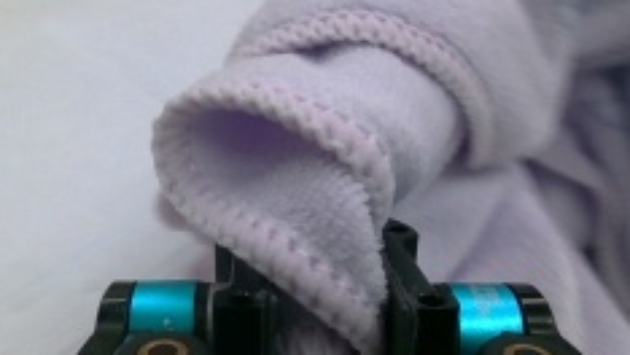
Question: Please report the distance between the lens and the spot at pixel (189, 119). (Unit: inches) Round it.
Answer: 4 in

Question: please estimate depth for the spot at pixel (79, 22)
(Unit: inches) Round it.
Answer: 11 in

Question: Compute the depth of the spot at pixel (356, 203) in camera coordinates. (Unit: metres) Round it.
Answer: 0.09 m

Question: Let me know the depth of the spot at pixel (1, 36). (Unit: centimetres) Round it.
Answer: 25 cm

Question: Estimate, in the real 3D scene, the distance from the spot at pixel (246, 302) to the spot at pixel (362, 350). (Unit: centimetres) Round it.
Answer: 2 cm

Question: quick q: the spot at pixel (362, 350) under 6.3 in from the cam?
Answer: yes

